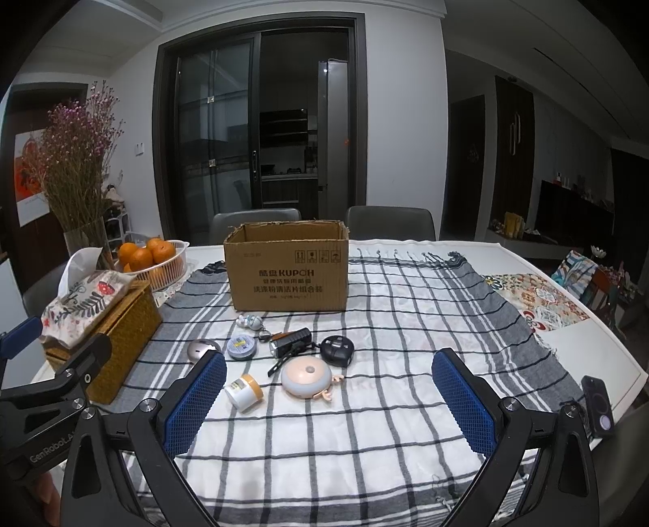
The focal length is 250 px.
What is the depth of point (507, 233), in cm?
224.9
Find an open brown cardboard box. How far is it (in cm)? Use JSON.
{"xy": [288, 276], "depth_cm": 46.0}
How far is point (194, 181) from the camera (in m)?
1.603
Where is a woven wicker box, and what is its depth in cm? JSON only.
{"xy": [126, 324], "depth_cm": 32.8}
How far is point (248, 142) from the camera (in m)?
1.501
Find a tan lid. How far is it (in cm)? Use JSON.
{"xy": [253, 387], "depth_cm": 29.1}
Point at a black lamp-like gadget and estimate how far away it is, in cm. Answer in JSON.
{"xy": [290, 343], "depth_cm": 38.6}
